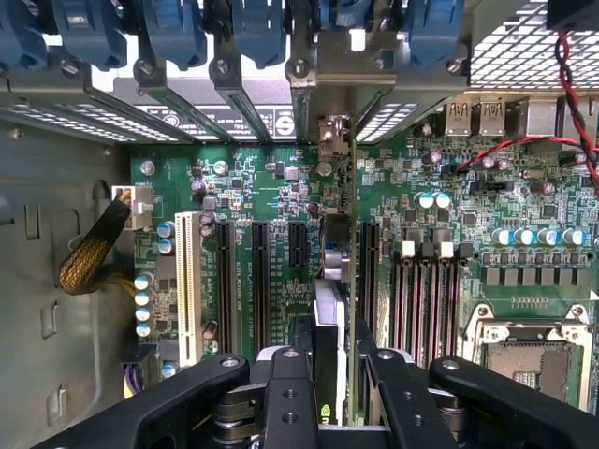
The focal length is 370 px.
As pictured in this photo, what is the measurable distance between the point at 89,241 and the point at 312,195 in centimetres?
11.3

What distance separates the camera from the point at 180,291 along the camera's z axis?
0.655 ft

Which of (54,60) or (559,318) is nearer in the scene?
(54,60)

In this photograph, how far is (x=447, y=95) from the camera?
0.104 metres

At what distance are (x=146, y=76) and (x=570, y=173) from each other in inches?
8.81

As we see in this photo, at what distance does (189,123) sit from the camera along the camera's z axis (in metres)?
0.152

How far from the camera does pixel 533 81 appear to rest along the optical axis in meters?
0.156

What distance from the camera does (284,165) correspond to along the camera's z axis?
0.682 ft

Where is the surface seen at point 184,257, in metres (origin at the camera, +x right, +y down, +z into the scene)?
(-0.061, 0.016, 0.199)

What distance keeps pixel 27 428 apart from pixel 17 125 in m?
0.117

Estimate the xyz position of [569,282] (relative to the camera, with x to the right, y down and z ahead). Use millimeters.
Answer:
(152, 31, 205)

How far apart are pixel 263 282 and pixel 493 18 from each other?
0.525ft

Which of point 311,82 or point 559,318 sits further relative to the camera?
point 559,318

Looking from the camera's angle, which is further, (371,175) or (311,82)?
(371,175)

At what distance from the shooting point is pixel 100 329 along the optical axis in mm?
192

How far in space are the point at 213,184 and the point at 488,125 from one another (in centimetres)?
15.0

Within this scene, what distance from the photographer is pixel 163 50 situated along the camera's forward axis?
87mm

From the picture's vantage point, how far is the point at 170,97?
10.9 centimetres

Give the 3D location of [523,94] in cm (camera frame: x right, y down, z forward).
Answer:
(10.6, -6.4, 17.2)

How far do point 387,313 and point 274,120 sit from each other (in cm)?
12.7

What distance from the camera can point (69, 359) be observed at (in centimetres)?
16.8
